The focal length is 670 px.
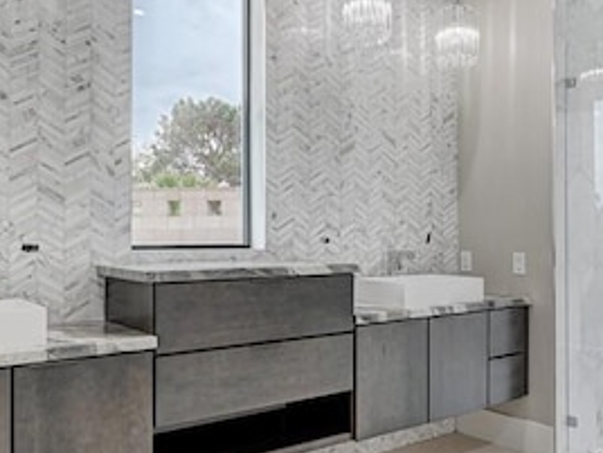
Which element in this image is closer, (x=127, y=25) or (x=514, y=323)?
(x=127, y=25)

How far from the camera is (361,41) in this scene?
3606mm

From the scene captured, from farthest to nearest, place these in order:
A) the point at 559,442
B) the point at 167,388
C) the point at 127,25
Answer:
the point at 559,442 → the point at 127,25 → the point at 167,388

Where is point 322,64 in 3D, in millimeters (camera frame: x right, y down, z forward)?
(125, -890, 3714)

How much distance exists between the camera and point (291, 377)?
2895 mm

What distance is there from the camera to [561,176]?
3770mm

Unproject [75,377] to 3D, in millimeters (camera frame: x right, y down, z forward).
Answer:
(-785, 530, 2365)

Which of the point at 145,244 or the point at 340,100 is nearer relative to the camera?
the point at 145,244

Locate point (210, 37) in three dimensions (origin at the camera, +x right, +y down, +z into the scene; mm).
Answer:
(-459, -964, 3485)

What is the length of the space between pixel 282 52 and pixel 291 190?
2.38 feet

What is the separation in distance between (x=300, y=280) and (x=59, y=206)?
1.06 meters

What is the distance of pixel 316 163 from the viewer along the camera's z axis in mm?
3671

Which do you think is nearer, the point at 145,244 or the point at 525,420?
the point at 145,244

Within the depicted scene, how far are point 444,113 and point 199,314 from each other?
7.66 feet

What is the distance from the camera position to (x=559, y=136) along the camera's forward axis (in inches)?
148

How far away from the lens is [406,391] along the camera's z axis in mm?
3325

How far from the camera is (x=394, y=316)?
3.30 meters

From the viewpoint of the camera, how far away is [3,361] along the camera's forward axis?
7.24 feet

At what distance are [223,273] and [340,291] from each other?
24.4 inches

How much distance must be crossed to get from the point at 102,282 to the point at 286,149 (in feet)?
3.90

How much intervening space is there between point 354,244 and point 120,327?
1.51 m

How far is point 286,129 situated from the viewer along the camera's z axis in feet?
11.7

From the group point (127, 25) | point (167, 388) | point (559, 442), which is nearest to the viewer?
point (167, 388)
